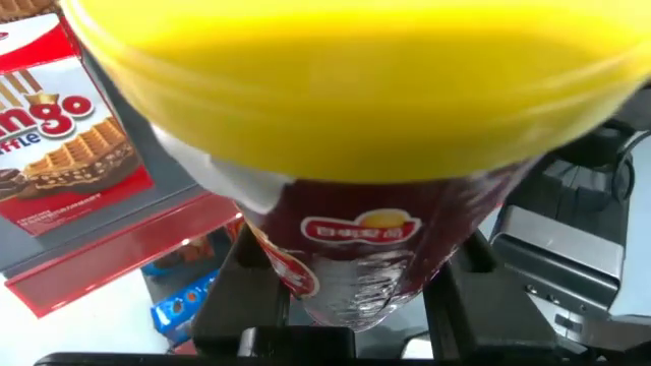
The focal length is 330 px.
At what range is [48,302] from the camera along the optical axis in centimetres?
24.8

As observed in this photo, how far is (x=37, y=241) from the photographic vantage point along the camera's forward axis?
243 mm

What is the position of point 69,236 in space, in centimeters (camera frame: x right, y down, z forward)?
(-19.6, 3.8, 25.0)

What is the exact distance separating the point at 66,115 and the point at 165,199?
10.2cm

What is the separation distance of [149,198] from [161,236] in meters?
0.033

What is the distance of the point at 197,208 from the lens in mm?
288

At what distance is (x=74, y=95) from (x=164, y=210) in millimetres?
114

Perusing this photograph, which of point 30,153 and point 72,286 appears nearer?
point 30,153

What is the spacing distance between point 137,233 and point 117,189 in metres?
0.039

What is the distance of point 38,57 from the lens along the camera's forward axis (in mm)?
167

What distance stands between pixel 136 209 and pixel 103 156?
59 mm

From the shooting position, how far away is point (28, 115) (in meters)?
0.181

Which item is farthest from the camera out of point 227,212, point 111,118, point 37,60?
point 227,212

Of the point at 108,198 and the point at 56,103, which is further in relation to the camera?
the point at 108,198

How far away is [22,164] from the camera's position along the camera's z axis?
7.82 inches

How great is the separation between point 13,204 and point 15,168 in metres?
0.034

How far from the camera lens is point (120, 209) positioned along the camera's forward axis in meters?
0.266

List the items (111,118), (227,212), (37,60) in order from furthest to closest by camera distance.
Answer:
(227,212) → (111,118) → (37,60)

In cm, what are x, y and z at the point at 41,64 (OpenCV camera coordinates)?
(-14.7, -6.3, 16.9)

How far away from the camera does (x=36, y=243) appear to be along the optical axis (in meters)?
0.243

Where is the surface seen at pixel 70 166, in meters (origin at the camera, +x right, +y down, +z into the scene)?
(-0.170, -0.014, 0.218)

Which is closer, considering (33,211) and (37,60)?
(37,60)

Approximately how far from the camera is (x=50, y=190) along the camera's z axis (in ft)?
0.731
